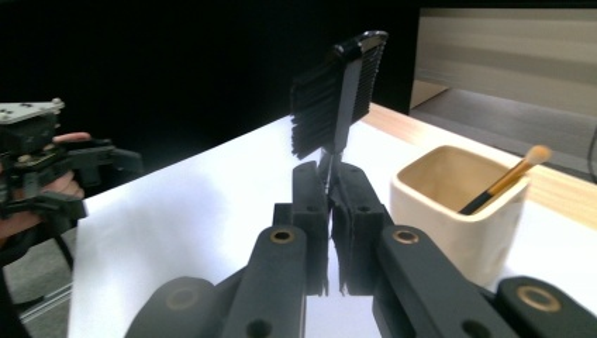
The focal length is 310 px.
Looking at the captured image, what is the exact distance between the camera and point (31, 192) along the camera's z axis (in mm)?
293

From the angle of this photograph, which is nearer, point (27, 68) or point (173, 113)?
point (27, 68)

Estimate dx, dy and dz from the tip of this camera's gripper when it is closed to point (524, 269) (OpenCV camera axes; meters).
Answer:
(0.202, 0.088, 0.170)

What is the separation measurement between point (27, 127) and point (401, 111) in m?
1.37

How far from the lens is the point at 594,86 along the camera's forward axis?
108.3 cm

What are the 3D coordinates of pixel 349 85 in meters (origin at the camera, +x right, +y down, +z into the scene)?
(0.014, -0.023, 0.085)

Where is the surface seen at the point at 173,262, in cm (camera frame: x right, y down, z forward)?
(-15.2, 11.6, 37.3)

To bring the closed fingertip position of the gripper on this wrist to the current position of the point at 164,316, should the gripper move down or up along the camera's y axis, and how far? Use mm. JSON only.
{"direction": "down", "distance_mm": 18}

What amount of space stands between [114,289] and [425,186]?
0.36 metres

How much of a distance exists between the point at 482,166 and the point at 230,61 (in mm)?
959

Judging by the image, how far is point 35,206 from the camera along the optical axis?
283 millimetres

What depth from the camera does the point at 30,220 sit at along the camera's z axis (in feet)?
1.12

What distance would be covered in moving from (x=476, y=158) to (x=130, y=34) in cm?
97.2

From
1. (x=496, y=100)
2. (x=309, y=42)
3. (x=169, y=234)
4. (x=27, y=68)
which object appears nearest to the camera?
(x=169, y=234)

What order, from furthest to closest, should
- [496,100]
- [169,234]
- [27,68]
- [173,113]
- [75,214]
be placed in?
[496,100], [173,113], [27,68], [169,234], [75,214]

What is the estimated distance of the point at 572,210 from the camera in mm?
349

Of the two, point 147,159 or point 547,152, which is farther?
point 147,159

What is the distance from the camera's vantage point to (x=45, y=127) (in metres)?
0.34

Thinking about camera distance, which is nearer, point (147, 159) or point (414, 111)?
point (147, 159)

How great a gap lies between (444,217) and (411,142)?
12.81 inches

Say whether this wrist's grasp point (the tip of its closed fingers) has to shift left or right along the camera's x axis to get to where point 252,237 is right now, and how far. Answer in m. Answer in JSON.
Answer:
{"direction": "left", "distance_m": 0.065}

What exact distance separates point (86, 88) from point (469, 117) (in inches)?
70.23

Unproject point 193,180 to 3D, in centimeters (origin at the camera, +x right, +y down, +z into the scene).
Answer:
(-17.5, 2.2, 51.3)

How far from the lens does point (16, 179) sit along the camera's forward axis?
1.011 ft

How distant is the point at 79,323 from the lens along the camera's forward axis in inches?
12.83

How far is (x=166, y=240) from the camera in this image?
40.8 centimetres

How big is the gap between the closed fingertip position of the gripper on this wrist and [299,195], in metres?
0.03
